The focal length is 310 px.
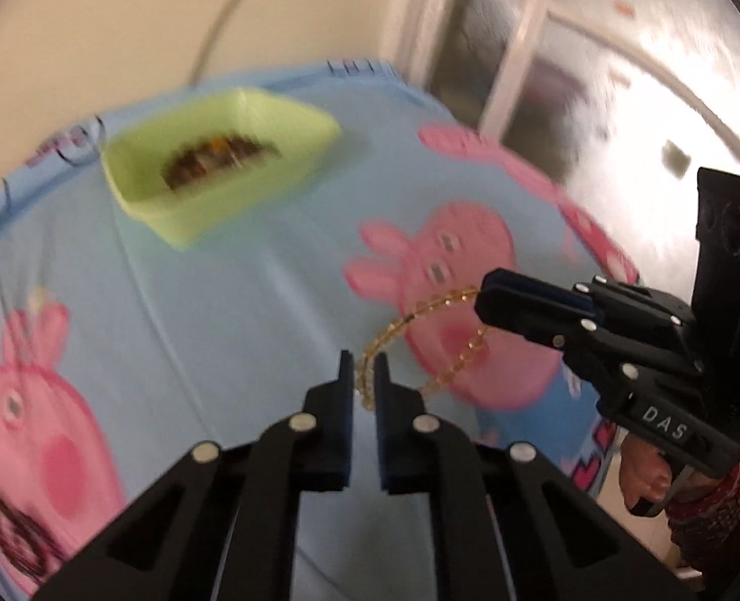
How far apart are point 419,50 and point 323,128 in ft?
1.48

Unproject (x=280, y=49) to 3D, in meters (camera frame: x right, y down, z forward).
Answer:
(-0.134, -0.383, 0.350)

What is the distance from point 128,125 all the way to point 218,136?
14.2 centimetres

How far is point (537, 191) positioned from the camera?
1.018 ft

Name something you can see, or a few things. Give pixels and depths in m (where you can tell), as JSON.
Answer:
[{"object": "amber bead bracelet", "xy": [408, 319]}, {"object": "blue sheet", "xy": [195, 314], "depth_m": 0.164}, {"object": "light green tray", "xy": [220, 172]}]

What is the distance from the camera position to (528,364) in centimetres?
18.8

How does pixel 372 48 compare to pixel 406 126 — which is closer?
pixel 406 126

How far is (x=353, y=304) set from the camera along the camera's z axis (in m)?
0.19

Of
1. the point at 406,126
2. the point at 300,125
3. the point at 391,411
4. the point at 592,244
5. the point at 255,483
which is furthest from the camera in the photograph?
the point at 406,126

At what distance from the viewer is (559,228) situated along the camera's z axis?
282mm

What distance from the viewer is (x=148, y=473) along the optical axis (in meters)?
0.11

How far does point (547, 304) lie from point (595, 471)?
0.16 metres

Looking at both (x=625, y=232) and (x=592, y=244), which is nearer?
(x=592, y=244)

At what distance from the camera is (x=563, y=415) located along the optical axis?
6.82 inches

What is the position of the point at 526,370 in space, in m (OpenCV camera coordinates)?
(0.103, 0.047, 0.185)

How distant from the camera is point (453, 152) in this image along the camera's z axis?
0.32 m

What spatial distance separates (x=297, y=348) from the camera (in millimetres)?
165

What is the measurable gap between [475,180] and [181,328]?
0.29m
